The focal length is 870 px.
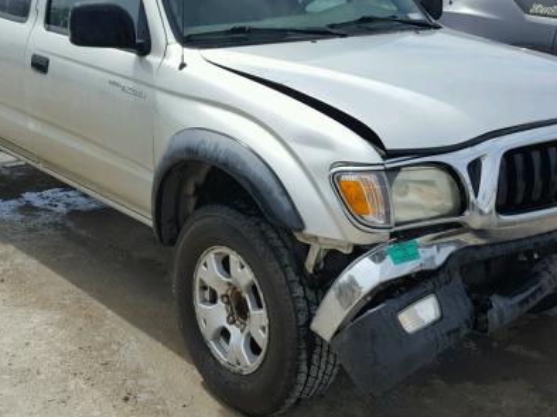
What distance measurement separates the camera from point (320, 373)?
315 cm

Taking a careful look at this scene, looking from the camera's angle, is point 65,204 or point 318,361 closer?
point 318,361

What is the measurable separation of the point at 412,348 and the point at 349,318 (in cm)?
22

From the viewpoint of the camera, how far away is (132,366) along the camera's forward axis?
3.87 meters

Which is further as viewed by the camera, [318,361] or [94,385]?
[94,385]

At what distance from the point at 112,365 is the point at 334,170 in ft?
5.28

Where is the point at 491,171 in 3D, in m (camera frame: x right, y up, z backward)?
(0.71, 0.12, -2.92)

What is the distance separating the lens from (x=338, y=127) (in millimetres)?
2904

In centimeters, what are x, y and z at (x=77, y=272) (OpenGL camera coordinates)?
(-114, -36, -495)

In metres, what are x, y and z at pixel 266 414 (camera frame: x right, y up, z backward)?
(-0.04, -0.78, -3.33)

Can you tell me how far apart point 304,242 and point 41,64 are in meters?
2.10

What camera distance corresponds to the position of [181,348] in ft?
13.3

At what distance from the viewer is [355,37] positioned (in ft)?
12.9

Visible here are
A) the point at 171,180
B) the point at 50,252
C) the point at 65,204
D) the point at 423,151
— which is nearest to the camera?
the point at 423,151

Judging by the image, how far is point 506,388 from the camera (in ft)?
12.3

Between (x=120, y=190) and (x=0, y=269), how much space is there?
4.29ft

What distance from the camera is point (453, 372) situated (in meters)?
3.88

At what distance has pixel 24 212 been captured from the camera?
5.98 meters

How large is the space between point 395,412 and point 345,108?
1.32 metres

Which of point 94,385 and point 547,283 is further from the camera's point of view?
point 94,385

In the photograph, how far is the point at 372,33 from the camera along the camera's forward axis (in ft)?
13.4

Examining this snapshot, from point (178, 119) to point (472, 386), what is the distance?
66.4 inches

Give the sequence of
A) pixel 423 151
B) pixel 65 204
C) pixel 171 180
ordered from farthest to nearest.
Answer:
pixel 65 204 > pixel 171 180 > pixel 423 151
